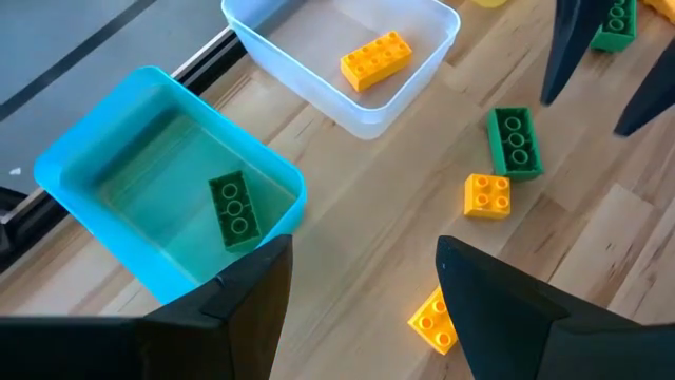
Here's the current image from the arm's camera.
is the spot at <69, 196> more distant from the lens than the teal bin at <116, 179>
No
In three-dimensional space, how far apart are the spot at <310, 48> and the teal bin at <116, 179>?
9.2 in
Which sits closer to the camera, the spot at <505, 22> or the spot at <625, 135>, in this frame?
The spot at <625, 135>
